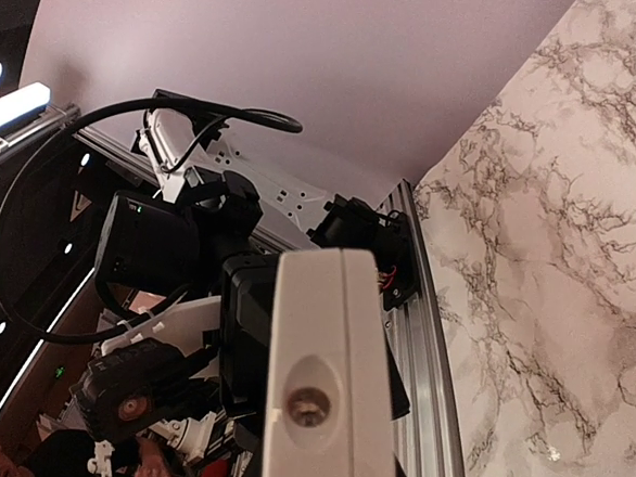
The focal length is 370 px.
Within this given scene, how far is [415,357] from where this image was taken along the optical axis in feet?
1.388

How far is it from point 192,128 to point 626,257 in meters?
0.486

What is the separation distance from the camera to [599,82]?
1.097ft

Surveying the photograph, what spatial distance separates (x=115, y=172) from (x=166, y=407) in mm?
898

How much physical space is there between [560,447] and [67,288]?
5.276 m

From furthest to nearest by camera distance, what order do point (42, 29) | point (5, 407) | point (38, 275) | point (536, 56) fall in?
point (38, 275) > point (5, 407) > point (42, 29) > point (536, 56)

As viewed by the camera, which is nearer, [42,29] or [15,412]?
[42,29]

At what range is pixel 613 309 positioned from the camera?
224mm

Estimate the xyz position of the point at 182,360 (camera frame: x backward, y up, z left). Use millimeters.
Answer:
(-167, -59, 65)

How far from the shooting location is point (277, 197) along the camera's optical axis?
1.688 ft

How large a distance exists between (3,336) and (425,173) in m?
4.688

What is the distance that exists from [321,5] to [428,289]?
1.614ft

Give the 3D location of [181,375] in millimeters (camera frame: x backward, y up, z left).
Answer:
(-166, -67, 66)

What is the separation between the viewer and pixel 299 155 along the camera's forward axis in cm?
72.6

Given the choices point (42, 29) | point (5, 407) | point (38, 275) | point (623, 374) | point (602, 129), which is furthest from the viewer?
point (38, 275)

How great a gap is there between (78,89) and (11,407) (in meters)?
4.537

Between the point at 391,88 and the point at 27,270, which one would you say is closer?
the point at 391,88

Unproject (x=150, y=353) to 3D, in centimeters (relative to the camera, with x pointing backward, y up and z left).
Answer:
(-15.2, -5.2, 7.6)

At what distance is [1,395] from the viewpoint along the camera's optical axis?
9.745 feet

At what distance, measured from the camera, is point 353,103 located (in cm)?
65.2

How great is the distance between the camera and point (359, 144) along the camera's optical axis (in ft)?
2.284

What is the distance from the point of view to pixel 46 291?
3.841m

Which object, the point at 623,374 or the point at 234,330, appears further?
the point at 623,374
